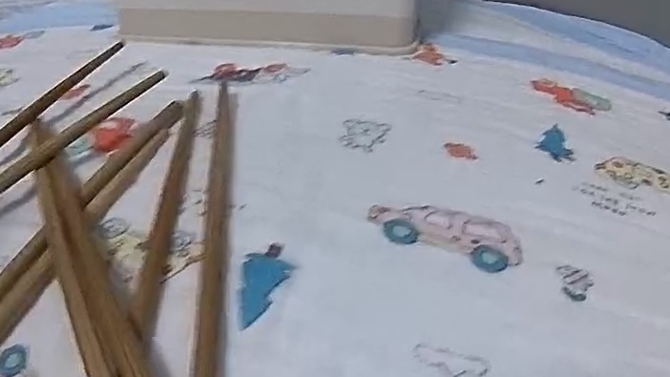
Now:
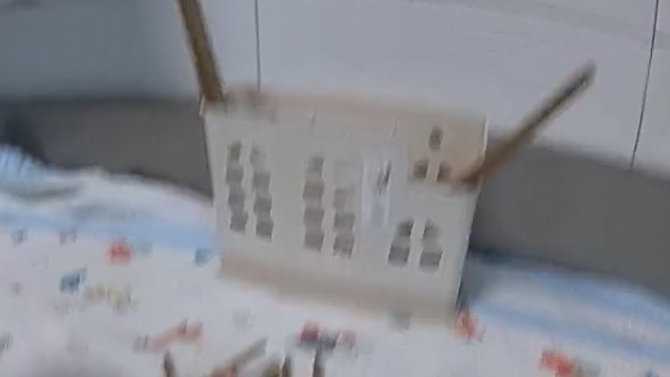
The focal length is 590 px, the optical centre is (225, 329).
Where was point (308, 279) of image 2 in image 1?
[222, 19]
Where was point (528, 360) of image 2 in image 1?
[515, 83]
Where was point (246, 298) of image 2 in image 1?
[148, 51]
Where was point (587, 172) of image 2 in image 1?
out of view
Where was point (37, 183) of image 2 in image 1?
out of view
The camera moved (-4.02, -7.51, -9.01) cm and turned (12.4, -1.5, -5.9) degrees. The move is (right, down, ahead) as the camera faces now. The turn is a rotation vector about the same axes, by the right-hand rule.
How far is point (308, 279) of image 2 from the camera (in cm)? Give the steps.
Same point in image 1: (222, 19)
Lens distortion: too large to triangulate
Depth ≈ 43.3 cm
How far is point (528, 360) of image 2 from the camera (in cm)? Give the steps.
Same point in image 1: (515, 83)
Lens distortion: too large to triangulate
Depth ≈ 37.2 cm
